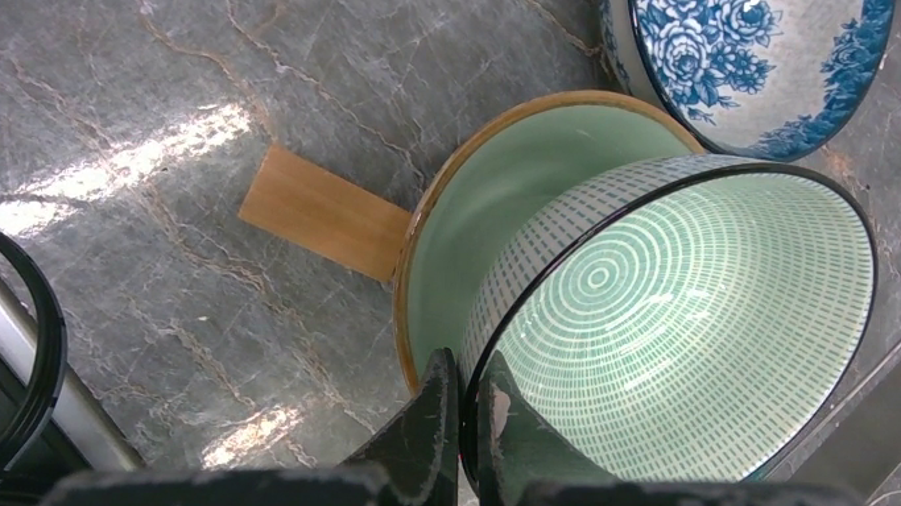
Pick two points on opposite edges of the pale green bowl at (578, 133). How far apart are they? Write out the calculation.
Physical size ≈ 9.1 cm
Edge pixels: (393, 304), (638, 101)
Apparent size = √((638 - 393)² + (304 - 101)²) = 318 px
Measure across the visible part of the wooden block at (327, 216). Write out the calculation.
Physical size ≈ 2.3 cm
Edge pixels: (312, 250), (344, 180)
Apparent size = √((344 - 312)² + (250 - 180)²) = 77 px
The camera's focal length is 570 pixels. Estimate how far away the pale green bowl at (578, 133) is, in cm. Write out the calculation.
Depth = focal length · physical size / apparent size = 570 · 9.1 / 318 = 16.3 cm
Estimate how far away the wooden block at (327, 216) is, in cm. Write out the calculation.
Depth = focal length · physical size / apparent size = 570 · 2.3 / 77 = 17.0 cm
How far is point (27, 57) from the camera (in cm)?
15.9
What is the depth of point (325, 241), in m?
0.17
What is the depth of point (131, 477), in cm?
3.4
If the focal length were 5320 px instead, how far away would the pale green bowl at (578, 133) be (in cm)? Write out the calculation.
Depth = focal length · physical size / apparent size = 5320 · 9.1 / 318 = 152.2 cm
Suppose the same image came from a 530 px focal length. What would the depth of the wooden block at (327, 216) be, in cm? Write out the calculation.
Depth = focal length · physical size / apparent size = 530 · 2.3 / 77 = 15.8 cm
